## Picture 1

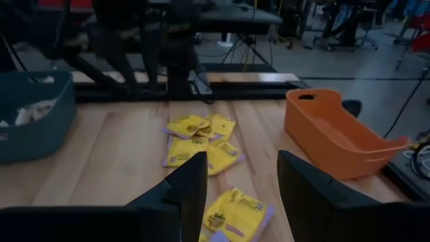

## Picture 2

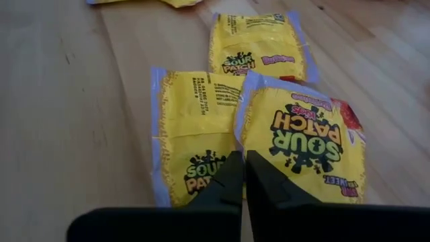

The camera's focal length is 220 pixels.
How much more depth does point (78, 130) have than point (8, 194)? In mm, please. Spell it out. twenty-one millimetres
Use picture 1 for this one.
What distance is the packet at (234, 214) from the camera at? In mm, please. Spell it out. two hundred ninety-five millimetres
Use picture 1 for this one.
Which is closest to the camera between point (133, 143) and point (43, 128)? point (43, 128)
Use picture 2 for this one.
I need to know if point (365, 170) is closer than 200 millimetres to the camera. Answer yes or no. yes
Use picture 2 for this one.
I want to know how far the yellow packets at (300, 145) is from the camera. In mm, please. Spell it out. one hundred nine millimetres
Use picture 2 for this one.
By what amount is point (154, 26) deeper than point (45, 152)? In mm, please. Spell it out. sixty-six millimetres
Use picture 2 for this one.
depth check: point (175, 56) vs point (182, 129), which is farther point (175, 56)
